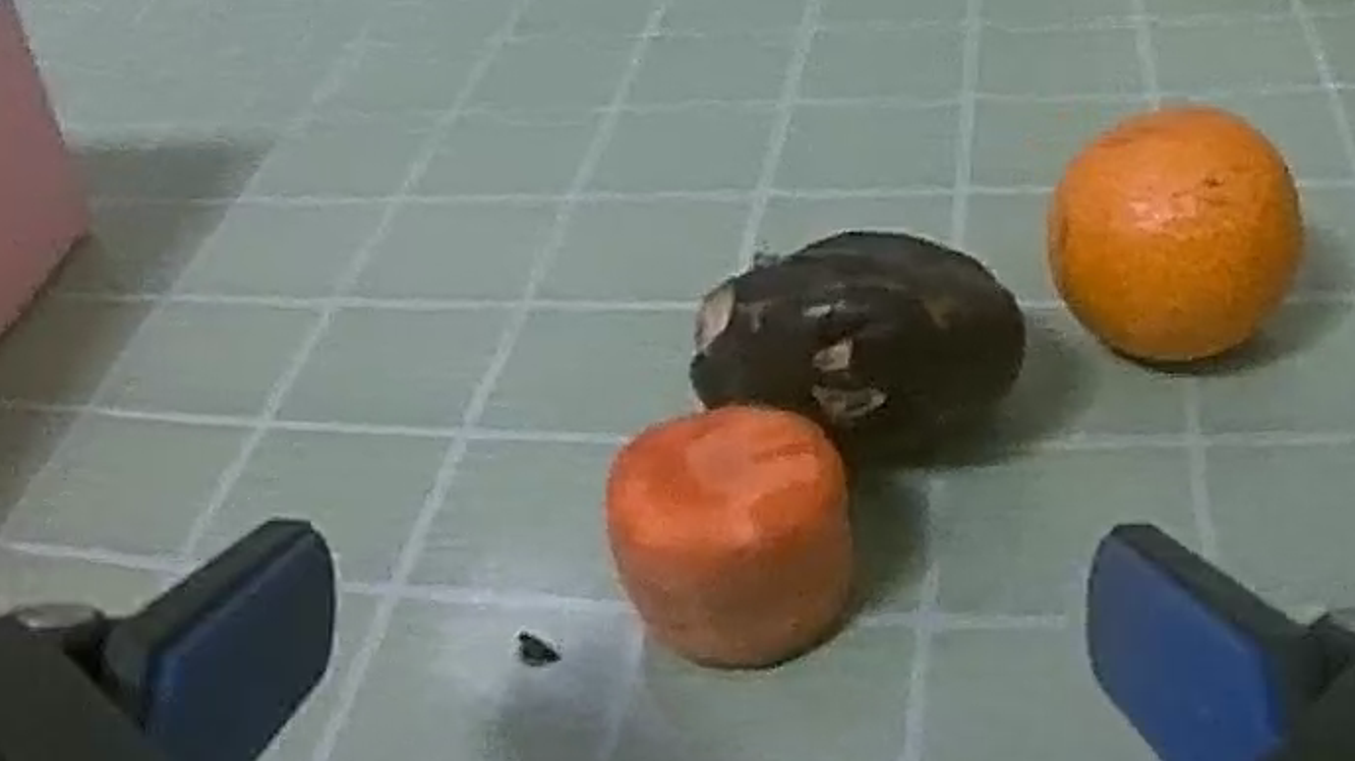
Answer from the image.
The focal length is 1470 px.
If the arm picks up objects in order from the right of the image to the left, which does it grab first, the dark fruit located at (887, 339) or the round orange located at (1171, 223)? Answer in JSON.
=> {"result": "the round orange"}
Which side of the image centre has room free of the dark fruit located at (887, 339), right or left? Answer in JSON.
=> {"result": "left"}
